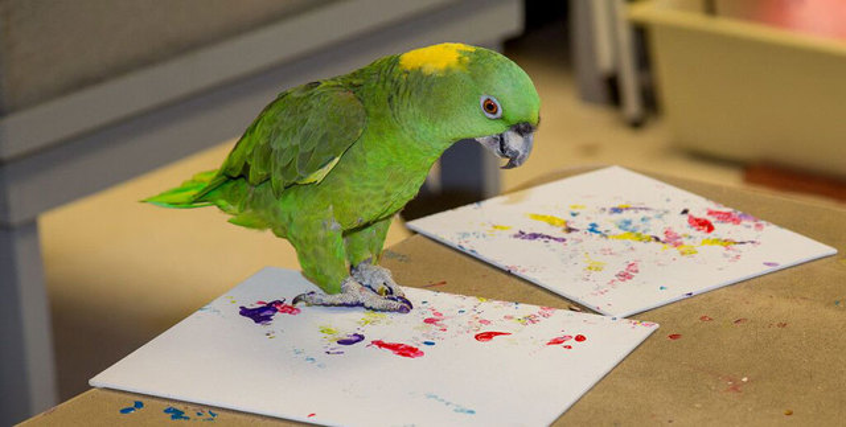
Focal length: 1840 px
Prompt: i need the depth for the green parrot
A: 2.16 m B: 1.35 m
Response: B: 1.35 m

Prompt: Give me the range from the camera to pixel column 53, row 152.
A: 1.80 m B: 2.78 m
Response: A: 1.80 m

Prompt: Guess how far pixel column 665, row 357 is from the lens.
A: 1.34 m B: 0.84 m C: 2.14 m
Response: A: 1.34 m

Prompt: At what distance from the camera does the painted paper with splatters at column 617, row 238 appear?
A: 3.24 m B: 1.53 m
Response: B: 1.53 m

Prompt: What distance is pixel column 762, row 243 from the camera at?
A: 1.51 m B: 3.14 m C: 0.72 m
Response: A: 1.51 m

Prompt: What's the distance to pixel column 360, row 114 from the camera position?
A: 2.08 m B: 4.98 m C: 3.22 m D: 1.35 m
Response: D: 1.35 m

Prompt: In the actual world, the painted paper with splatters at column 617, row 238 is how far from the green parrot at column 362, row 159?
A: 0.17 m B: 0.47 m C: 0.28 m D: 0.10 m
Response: C: 0.28 m

